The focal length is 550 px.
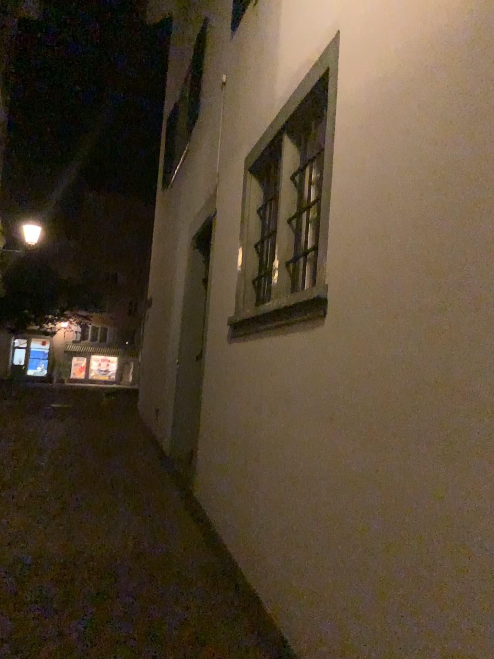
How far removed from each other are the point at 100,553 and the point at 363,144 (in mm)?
3430

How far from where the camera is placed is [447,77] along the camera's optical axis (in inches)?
71.7

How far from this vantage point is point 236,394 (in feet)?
13.4

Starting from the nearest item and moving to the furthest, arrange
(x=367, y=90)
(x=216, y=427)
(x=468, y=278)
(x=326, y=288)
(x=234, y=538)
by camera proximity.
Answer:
1. (x=468, y=278)
2. (x=367, y=90)
3. (x=326, y=288)
4. (x=234, y=538)
5. (x=216, y=427)

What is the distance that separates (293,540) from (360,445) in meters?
0.84

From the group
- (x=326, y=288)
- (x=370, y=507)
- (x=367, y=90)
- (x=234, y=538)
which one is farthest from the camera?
(x=234, y=538)

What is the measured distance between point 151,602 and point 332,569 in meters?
1.64

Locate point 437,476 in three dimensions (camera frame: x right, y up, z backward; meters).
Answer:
(0.58, -0.47, -1.67)

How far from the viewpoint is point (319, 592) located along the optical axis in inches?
93.4

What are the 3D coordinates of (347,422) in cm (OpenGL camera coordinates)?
(42, -42, -230)

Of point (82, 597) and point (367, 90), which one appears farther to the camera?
point (82, 597)

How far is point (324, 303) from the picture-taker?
2.66 m

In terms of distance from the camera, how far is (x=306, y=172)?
333cm

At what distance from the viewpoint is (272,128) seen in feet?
12.2

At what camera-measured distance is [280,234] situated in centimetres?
373

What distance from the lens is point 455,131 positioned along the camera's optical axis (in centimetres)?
175

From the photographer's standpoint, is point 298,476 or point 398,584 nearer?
point 398,584

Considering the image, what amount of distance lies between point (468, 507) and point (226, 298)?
346cm

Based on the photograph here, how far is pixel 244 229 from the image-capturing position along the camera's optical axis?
453 centimetres

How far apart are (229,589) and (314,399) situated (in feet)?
5.72

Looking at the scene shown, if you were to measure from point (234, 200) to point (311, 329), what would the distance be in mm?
2362

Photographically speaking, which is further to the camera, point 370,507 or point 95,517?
point 95,517

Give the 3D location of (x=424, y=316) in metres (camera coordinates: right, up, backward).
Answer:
(0.60, 0.02, -1.83)
